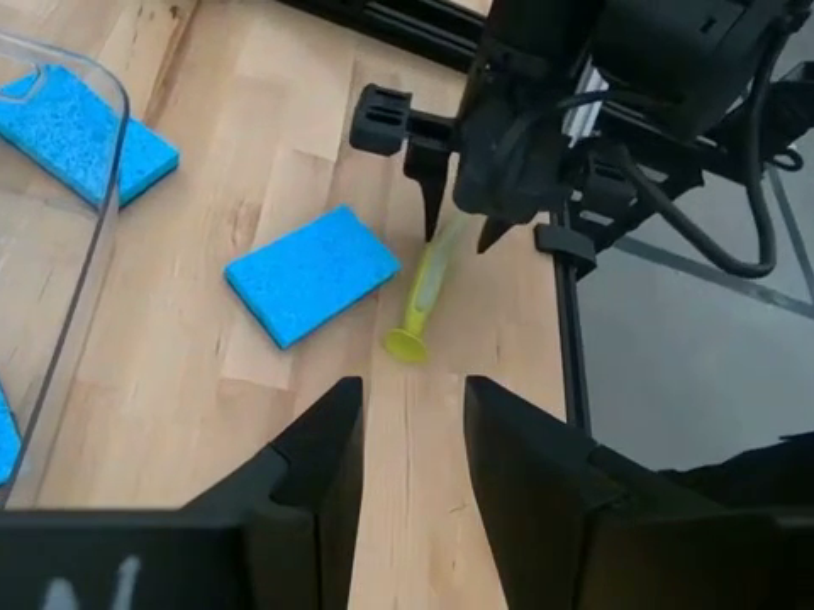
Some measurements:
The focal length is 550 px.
Prompt: Quick one: fingertip distance to the blue sponge near (301, 278)?
Response: 25 cm

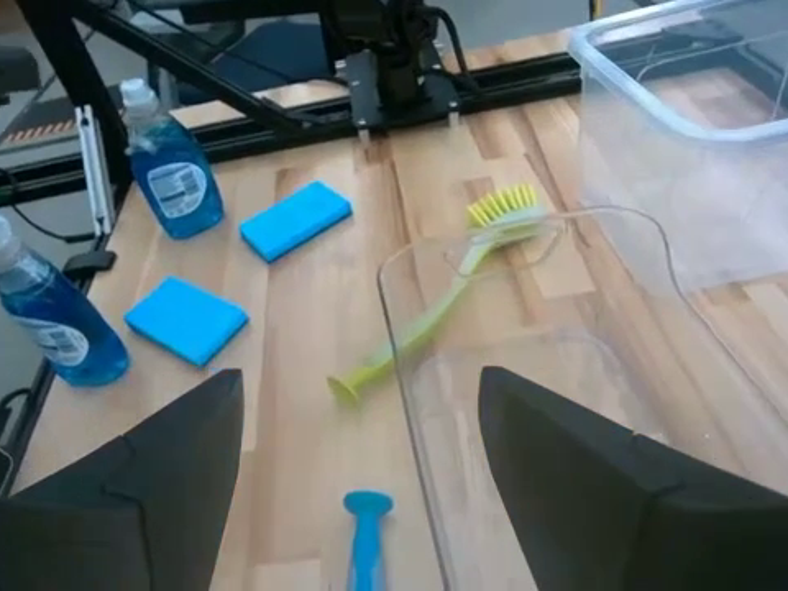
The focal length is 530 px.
Prompt: Quick one: fingertip distance to the blue sponge near (183, 317)?
Response: 39 cm

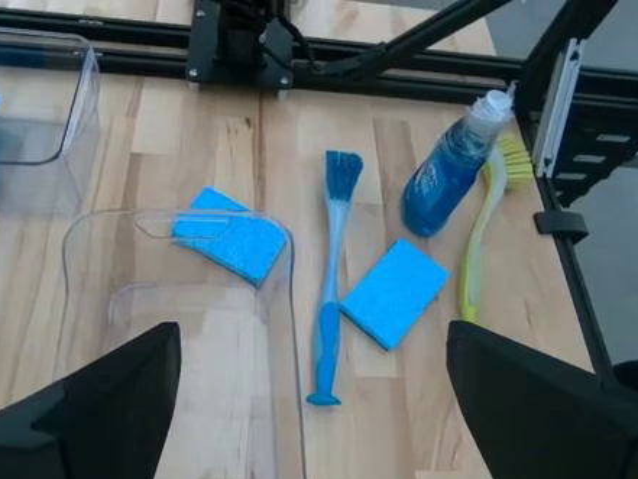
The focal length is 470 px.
Prompt: Quick one: fingertip distance to the blue sponge near (398, 287)?
Response: 36 cm

